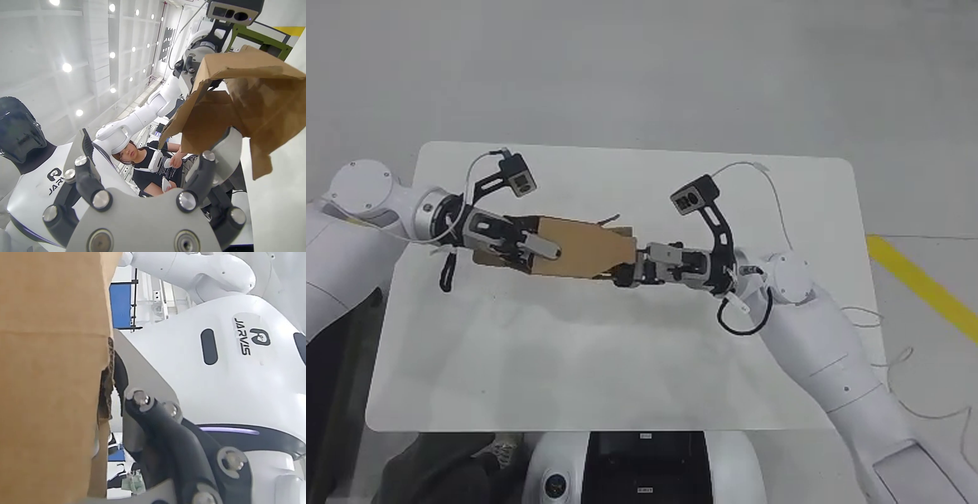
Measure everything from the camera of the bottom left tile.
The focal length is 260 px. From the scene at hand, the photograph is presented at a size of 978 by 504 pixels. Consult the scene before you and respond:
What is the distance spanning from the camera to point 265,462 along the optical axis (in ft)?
1.435

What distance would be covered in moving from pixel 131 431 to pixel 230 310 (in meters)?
0.416

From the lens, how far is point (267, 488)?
42.3cm

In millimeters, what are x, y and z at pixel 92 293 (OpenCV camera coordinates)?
(-16, -22, 63)

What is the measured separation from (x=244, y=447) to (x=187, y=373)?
0.466ft

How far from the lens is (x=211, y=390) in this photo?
425 millimetres

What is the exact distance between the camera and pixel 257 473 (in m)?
0.438

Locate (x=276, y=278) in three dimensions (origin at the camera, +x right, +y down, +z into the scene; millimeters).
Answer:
(2318, -1859, 4859)

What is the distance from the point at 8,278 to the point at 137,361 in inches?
2.44

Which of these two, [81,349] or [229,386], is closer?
[81,349]

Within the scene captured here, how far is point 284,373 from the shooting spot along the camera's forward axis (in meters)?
0.426

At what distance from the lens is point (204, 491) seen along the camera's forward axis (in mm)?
67

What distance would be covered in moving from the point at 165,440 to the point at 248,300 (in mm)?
464

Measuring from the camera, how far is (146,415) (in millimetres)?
87

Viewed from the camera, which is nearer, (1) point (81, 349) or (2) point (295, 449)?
(1) point (81, 349)

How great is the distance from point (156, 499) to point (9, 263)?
0.069 metres

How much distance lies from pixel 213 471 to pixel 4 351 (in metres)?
0.064

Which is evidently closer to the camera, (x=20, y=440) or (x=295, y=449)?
(x=20, y=440)

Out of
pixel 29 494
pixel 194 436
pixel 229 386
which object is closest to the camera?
pixel 29 494

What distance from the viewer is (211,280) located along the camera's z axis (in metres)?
0.571

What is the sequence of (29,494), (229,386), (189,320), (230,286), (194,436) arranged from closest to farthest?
(29,494), (194,436), (229,386), (189,320), (230,286)

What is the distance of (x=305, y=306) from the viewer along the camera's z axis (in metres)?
4.523

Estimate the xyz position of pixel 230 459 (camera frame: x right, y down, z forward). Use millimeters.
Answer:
(22, 23, 82)
